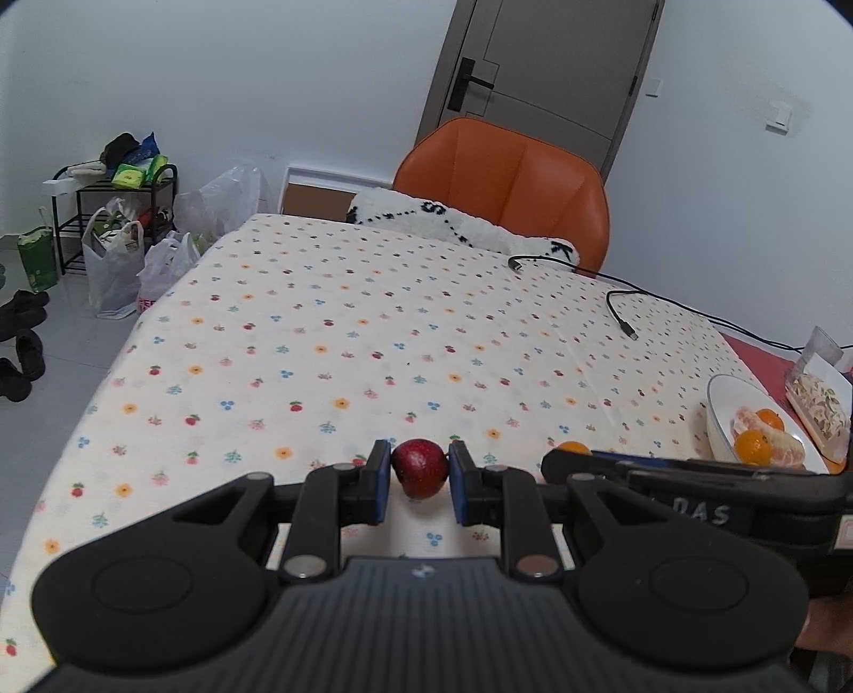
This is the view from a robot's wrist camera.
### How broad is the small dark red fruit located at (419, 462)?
20 millimeters.

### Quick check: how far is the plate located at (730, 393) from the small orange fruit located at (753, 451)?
85 millimeters.

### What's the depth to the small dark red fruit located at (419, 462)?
144 millimeters.

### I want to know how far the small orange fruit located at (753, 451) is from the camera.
232 millimeters.

